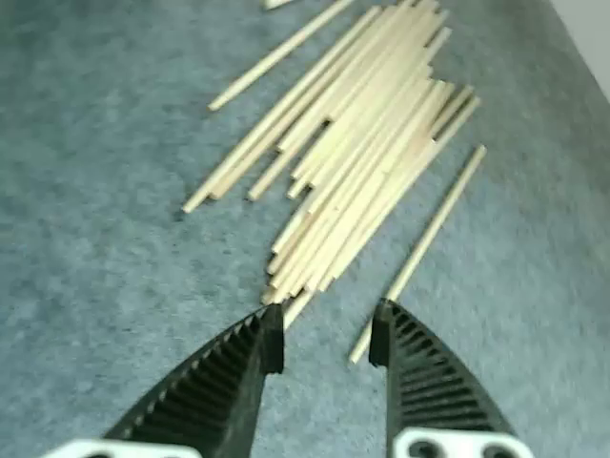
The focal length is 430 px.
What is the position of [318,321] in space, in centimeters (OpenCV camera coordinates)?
(0.1, 5.0, 23.5)

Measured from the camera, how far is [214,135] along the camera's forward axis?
0.219 metres

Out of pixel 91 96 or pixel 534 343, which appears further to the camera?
pixel 534 343

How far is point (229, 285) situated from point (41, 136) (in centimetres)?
10.4

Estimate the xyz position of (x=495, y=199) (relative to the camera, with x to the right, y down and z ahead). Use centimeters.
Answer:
(12.9, -2.1, 31.1)

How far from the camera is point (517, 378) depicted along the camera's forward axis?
0.301m

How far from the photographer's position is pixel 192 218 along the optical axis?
20.9cm

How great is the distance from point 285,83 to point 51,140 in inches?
4.71

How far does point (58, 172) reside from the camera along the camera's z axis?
18.5cm

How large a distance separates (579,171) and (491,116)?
108 mm

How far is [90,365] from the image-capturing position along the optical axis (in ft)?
0.599

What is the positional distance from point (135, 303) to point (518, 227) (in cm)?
26.4

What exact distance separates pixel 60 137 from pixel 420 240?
0.204 m

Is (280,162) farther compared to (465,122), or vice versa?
(465,122)

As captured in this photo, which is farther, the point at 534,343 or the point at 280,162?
the point at 534,343

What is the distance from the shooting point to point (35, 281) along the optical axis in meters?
0.177

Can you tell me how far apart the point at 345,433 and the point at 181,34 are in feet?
0.740

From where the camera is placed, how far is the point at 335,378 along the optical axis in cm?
23.6

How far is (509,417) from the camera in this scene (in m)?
0.294

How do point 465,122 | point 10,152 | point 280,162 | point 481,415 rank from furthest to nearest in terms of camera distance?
point 465,122 > point 280,162 > point 10,152 > point 481,415

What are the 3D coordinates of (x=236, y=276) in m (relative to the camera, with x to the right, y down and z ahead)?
(-0.040, 0.024, 0.216)

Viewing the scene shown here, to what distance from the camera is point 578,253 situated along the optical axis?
0.349 metres

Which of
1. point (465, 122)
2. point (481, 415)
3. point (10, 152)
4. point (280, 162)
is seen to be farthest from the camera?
point (465, 122)
